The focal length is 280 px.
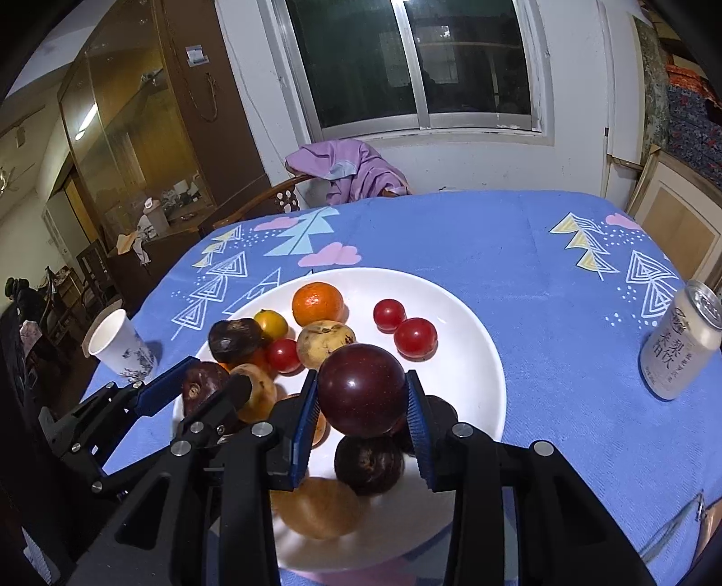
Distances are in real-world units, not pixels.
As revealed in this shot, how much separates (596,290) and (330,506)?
1.031 feet

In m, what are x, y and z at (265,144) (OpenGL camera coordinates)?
(-0.487, 0.818, -1.158)

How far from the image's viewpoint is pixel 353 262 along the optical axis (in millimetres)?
340

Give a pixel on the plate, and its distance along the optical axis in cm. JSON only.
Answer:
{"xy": [469, 347], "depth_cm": 19.1}

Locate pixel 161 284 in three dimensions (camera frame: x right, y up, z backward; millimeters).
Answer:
(-394, 45, -441)

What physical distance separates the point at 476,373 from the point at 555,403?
7.4 cm

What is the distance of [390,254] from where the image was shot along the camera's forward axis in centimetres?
33.4

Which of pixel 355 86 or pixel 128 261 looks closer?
pixel 355 86

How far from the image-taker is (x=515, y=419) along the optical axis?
0.166m

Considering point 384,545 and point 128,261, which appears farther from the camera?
point 128,261

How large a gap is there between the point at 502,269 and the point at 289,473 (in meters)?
0.287

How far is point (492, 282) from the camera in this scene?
10.47 inches

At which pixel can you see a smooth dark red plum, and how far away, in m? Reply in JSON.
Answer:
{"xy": [361, 390], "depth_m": 0.098}

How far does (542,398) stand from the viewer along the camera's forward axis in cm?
17.1

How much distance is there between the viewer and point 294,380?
0.745 feet

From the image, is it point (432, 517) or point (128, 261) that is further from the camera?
point (128, 261)

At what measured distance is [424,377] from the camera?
0.203m

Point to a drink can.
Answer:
[684,338]

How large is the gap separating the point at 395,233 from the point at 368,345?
0.278 metres

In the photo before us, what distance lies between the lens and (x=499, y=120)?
940 mm
